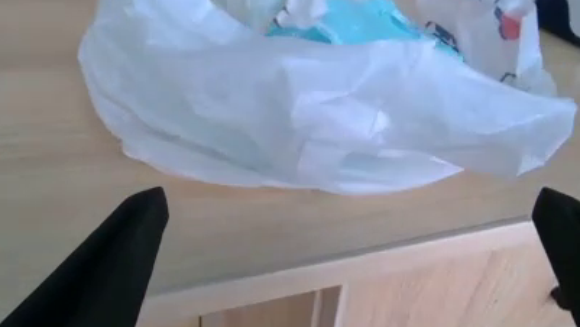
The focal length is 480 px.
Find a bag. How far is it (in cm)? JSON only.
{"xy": [243, 109], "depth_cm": 19.6}
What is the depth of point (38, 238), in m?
0.230
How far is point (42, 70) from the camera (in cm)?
34.8
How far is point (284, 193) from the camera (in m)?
0.263
